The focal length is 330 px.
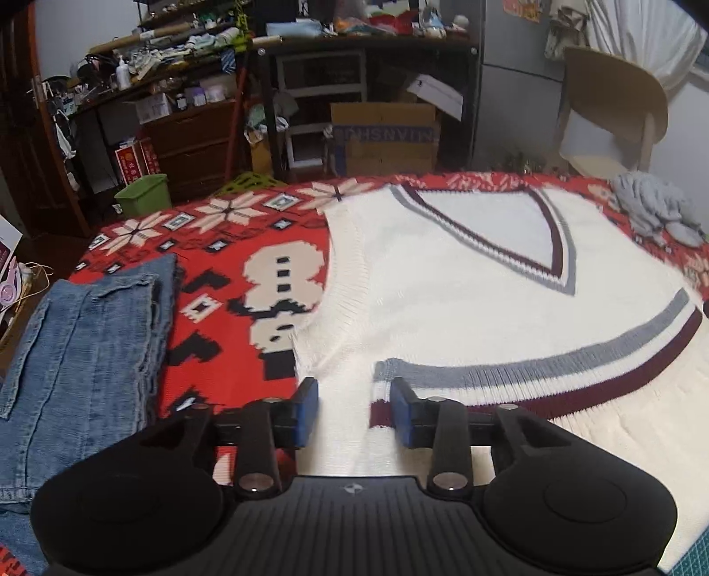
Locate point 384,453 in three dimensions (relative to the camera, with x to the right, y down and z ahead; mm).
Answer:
(15, 71, 150)

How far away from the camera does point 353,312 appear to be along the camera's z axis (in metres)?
0.222

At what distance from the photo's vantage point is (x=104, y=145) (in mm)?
1440

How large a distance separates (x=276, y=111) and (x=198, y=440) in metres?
1.648

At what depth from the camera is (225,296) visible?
25.1 cm

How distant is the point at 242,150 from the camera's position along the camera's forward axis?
140.6cm

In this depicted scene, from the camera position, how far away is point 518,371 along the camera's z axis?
182 mm

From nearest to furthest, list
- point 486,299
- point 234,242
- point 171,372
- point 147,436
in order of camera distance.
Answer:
point 147,436
point 171,372
point 486,299
point 234,242

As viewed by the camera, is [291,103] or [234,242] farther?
[291,103]

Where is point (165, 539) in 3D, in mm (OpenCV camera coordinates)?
(-32, 39, 39)

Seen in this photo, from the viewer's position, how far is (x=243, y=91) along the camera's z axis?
3.973 ft

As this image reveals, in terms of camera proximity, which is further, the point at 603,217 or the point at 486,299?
the point at 603,217

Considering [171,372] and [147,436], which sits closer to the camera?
[147,436]

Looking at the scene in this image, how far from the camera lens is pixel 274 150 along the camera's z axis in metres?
1.349

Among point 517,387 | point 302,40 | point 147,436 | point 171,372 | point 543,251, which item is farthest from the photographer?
point 302,40

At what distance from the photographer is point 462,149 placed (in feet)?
4.750

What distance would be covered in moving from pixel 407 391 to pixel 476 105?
1.591 m

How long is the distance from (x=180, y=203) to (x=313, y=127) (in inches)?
31.25

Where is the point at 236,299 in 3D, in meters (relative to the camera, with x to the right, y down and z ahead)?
(-0.093, -0.008, 0.248)

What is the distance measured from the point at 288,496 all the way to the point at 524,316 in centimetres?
21.1

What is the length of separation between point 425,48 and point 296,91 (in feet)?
2.212

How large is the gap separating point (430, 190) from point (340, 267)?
18.2cm

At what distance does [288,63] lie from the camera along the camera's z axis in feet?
4.307
